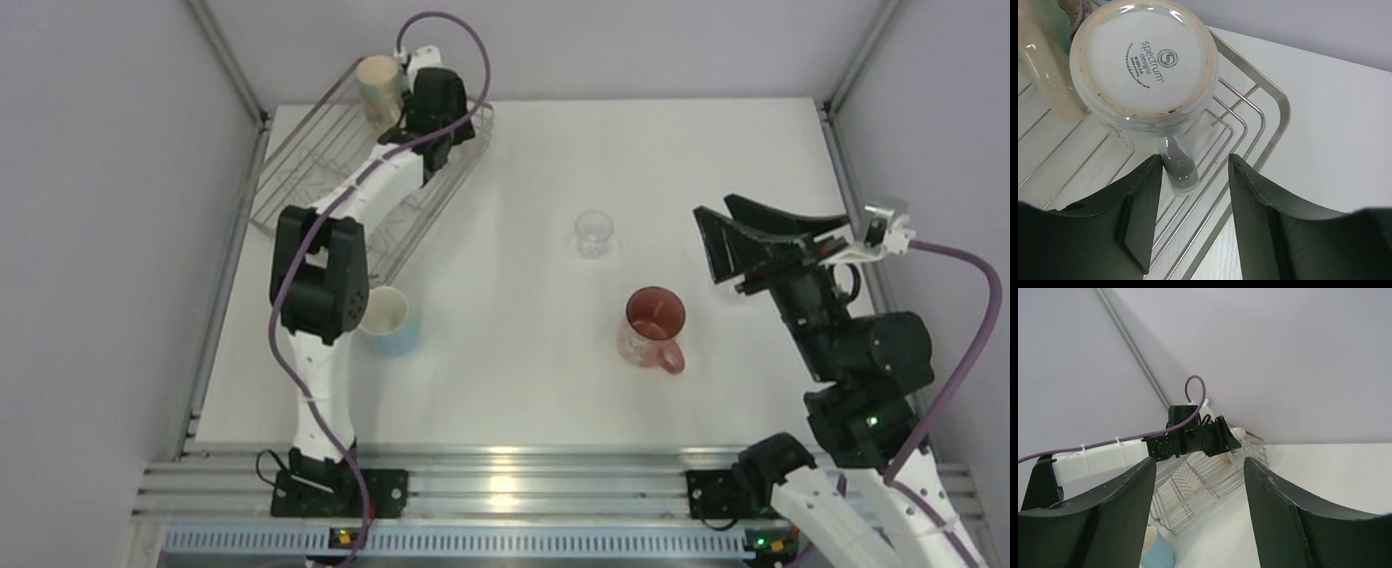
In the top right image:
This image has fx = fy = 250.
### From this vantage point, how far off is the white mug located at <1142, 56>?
13.4 cm

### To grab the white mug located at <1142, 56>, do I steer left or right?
left

